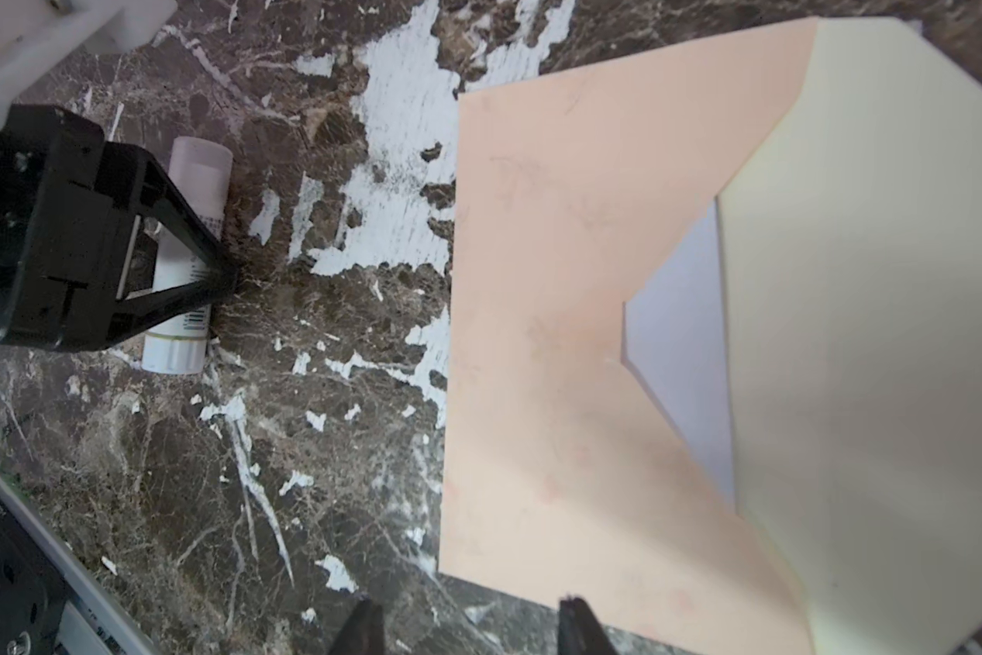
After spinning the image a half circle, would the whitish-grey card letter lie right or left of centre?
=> left
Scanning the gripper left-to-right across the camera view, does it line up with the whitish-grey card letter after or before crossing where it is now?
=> after
